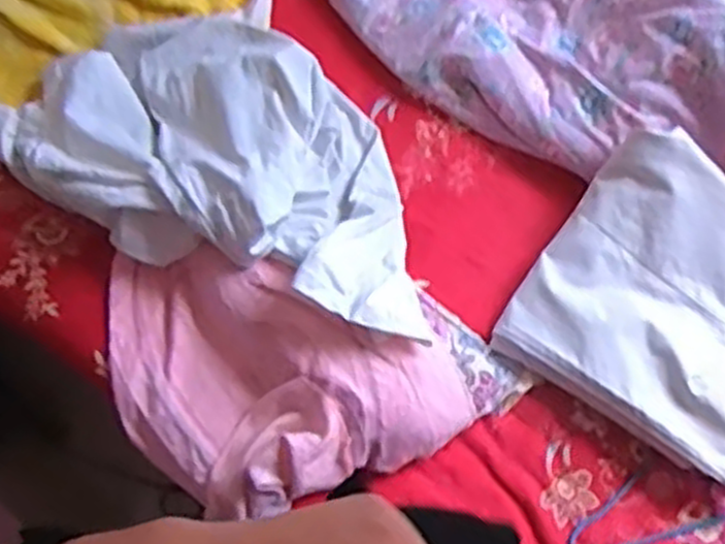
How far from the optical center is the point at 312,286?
0.841 m

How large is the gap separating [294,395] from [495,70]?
1.566ft

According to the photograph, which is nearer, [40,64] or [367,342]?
[367,342]

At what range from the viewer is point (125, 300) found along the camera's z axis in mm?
917

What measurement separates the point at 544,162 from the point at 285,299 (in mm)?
390

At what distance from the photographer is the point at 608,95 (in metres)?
0.981

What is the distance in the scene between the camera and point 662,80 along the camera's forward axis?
3.096ft

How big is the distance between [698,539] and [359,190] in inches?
21.17

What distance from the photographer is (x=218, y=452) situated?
87.2 centimetres

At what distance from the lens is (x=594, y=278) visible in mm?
900

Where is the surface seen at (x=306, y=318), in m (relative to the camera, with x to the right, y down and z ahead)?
(-0.056, 0.048, 0.875)

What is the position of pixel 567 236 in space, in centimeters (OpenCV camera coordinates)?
(23.9, -4.1, 91.6)

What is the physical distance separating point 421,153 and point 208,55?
281 mm

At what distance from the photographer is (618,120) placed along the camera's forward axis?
97.7 centimetres

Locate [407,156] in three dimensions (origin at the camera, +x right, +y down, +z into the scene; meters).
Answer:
(0.060, -0.146, 1.013)

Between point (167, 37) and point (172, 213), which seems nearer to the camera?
point (172, 213)

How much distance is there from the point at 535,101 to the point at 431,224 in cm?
21.0

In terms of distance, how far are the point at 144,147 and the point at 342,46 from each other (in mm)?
282

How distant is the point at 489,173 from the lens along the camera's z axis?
1028 millimetres

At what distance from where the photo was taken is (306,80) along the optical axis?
3.036 feet

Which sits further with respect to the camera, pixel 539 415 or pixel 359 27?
pixel 359 27
